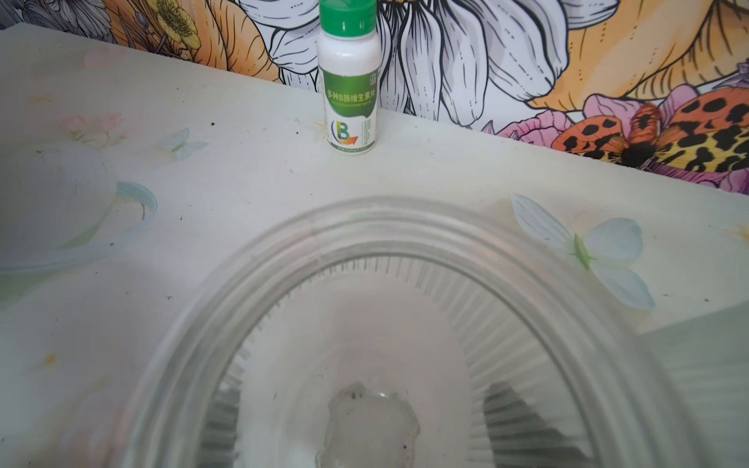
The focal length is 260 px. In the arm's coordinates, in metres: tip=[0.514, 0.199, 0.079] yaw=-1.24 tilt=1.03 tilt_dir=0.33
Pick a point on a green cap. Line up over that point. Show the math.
Green cap: at (347, 16)
Going straight down, the gripper lands at: (368, 405)
Gap right in the image ≈ -0.016 m
Gap up in the image ≈ 0.204 m
Image right, in the arm's axes = (cos(yaw), sin(yaw)) = (cos(-1.24), sin(-1.24)) = (0.325, -0.946)
Image up, in the arm's axes = (-sin(yaw), cos(yaw)) = (0.946, 0.325)
Move = gap right × image right + gap up × image up = -0.016 × (0.325, -0.946) + 0.204 × (0.946, 0.325) = (0.188, 0.081) m
Goal = tip + move = (0.514, 0.199) + (0.188, 0.081) = (0.702, 0.280) m
Distance to move = √(0.188² + 0.081²) = 0.205 m
Lined up before moving (within 0.02 m)? 0.205 ≥ 0.02, so no
